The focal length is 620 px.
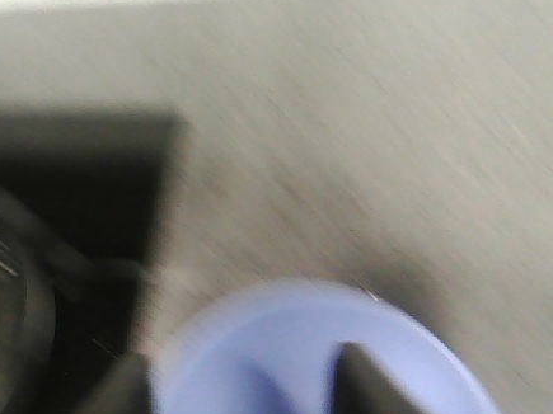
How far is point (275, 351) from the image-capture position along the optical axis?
290 millimetres

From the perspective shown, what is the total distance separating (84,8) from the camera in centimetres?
49.7

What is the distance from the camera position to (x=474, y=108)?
0.385 m

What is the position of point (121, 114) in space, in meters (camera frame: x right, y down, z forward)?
(-0.112, -0.066, 0.445)

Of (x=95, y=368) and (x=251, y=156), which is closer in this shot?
(x=95, y=368)

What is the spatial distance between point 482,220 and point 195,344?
17.4 cm

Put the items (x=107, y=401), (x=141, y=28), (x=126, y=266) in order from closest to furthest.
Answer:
(x=107, y=401) → (x=126, y=266) → (x=141, y=28)

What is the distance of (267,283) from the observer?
358 millimetres

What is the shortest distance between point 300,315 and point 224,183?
0.464 ft

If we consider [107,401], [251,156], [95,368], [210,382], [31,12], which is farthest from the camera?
[31,12]

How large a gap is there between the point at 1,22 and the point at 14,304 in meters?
0.266

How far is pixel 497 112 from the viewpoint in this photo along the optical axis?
0.380 m

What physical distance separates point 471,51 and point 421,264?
14.9 cm

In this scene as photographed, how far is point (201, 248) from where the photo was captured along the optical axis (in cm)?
37.9

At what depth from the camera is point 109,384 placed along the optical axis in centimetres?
9.6

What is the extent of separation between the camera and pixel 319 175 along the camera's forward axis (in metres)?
0.386

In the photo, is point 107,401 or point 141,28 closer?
point 107,401

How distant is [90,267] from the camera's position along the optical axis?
38.6 cm

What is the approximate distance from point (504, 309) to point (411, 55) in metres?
0.178

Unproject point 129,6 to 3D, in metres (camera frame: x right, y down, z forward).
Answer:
(-0.116, -0.157, 0.490)

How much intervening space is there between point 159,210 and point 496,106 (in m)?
0.215

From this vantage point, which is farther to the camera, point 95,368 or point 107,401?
point 95,368

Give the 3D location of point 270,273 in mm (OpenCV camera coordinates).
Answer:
(-4, 39, 361)
